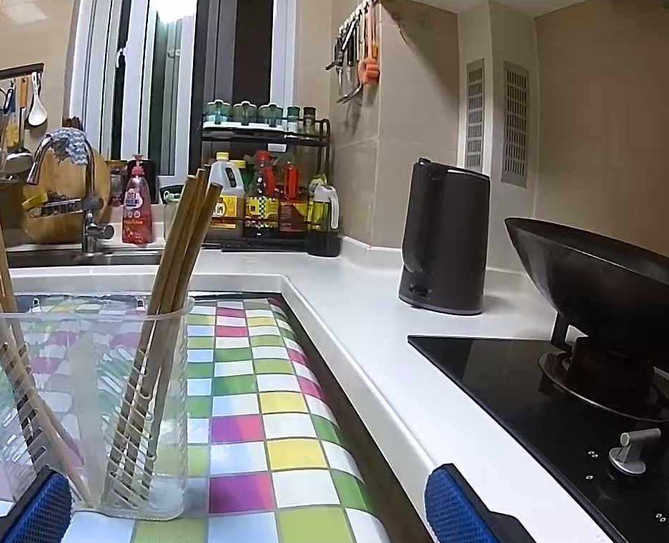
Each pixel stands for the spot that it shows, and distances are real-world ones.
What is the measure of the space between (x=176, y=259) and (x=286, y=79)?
55.68 inches

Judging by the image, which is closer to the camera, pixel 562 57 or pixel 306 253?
pixel 562 57

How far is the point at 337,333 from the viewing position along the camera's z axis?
55.2 centimetres

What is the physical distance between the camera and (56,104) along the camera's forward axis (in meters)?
1.191

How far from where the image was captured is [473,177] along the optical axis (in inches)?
27.90

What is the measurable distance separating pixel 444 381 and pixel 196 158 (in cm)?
127.9

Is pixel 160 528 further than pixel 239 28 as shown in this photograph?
No

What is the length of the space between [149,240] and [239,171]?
0.358m

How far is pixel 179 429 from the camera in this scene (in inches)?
10.02

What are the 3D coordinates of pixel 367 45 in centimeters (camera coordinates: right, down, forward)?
(10.9, -58.3, 102.4)

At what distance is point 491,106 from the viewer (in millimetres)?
937

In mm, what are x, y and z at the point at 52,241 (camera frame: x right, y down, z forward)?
(-883, -129, 1194)

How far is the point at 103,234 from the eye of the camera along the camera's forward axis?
1163 mm

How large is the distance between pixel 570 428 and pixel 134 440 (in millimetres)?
367

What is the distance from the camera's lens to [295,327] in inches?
29.96

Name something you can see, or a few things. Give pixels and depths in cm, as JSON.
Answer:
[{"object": "white counter", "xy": [362, 342], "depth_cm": 52.8}, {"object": "wok", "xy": [605, 292], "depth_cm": 35.2}, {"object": "dark kettle", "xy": [444, 238], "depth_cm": 71.1}]

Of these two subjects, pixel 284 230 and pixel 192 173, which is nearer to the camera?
pixel 284 230

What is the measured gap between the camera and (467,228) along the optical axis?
71.4 centimetres
